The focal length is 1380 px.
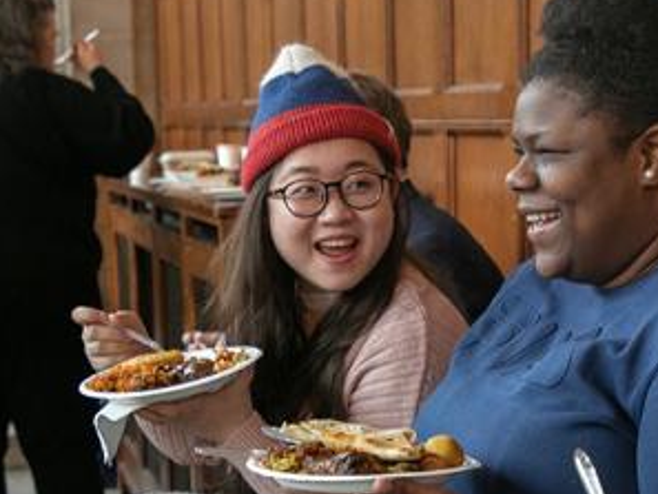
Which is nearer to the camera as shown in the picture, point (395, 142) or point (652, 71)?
point (652, 71)

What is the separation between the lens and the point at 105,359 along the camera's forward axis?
2175mm

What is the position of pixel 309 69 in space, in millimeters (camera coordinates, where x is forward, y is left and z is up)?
(2134, 30, 271)

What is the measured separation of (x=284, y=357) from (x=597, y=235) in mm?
710

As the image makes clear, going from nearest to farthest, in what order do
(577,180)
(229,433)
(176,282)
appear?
(577,180) → (229,433) → (176,282)

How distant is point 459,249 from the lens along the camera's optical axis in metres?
2.48

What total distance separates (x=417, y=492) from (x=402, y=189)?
0.92 meters

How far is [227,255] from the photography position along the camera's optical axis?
2179 mm

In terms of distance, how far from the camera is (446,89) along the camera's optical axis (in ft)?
12.2

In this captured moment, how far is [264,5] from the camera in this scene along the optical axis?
5860 mm

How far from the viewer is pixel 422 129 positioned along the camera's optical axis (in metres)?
3.90

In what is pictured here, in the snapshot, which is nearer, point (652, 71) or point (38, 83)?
point (652, 71)

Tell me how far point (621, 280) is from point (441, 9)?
232 cm

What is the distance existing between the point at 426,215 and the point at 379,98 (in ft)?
0.75

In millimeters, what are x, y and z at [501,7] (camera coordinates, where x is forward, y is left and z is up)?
(3433, -428, 591)

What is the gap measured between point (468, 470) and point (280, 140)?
0.77 meters

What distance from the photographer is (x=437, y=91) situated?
377 cm

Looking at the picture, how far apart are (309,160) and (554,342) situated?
2.02 ft

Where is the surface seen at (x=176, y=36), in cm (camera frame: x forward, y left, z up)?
(785, 85, 118)

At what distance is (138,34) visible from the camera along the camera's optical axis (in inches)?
329

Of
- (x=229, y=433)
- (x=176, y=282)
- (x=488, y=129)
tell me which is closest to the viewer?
(x=229, y=433)

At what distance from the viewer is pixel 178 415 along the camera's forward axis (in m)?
1.89
